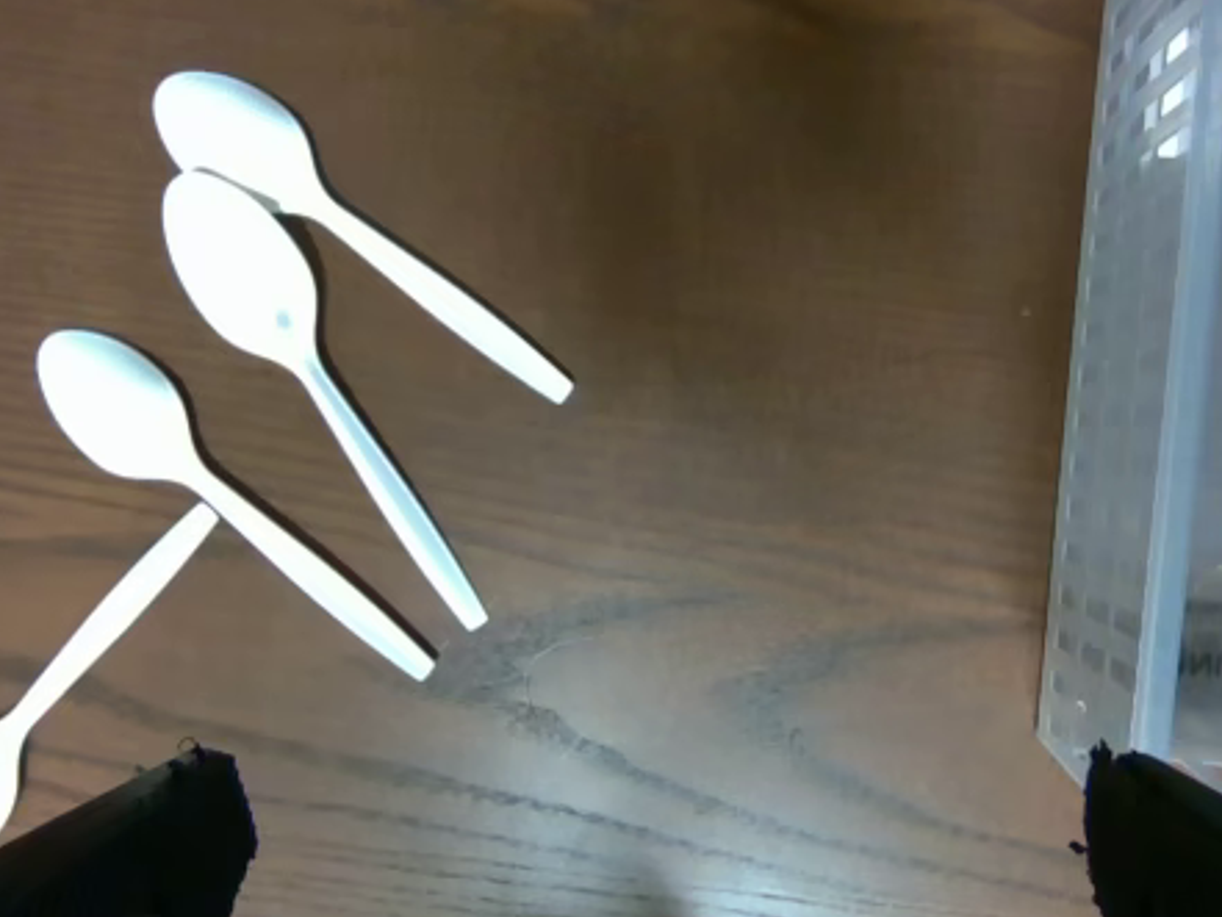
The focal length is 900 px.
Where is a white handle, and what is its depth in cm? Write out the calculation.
Pixel: (392, 497)
Endpoints: (305, 363), (480, 626)
Apparent size = sqrt((480 - 305)**2 + (626 - 363)**2) = 316 px
True size ~ 10.2 cm
Depth = focal length * true size / apparent size = 900 * 10.2 / 316 = 29.1 cm
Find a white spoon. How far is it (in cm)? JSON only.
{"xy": [234, 250], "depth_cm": 28.4}
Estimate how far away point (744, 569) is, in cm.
29.1
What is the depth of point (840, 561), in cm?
29.0
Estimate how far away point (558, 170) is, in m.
0.289
